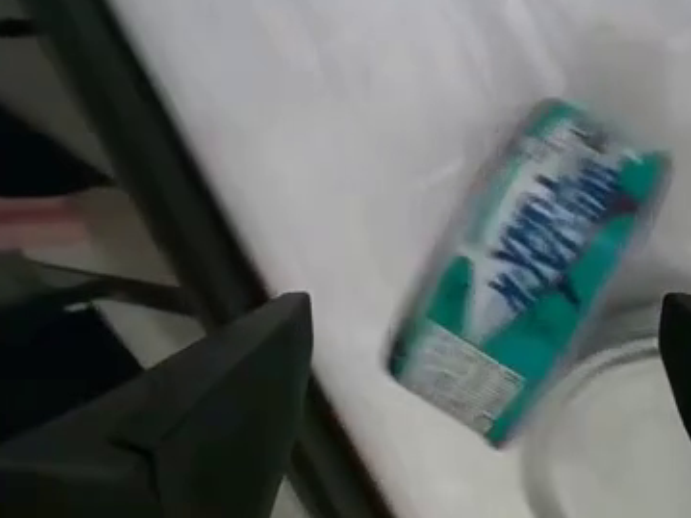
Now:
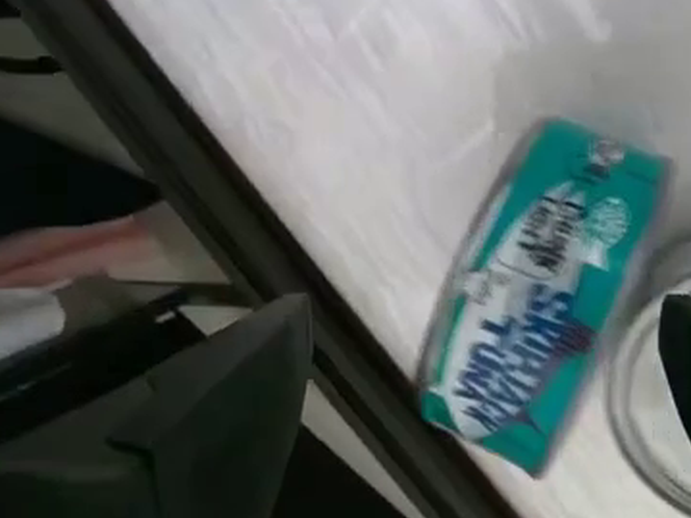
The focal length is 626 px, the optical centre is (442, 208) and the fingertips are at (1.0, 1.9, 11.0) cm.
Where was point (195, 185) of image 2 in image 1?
[159, 179]
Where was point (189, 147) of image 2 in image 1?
[158, 139]
